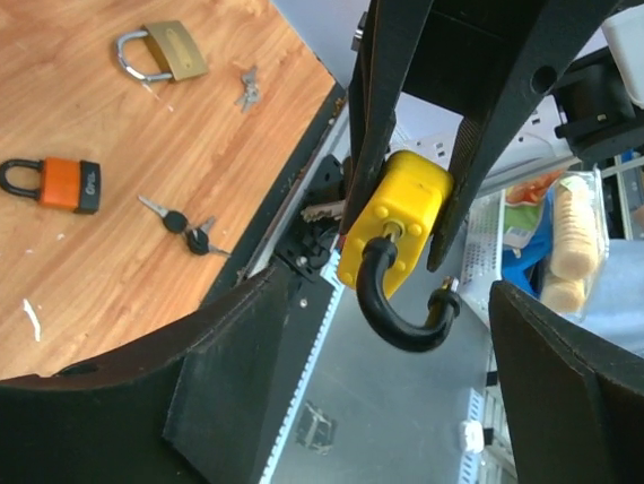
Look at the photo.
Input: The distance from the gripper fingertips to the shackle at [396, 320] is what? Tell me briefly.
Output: Estimated at 0.8 inches.
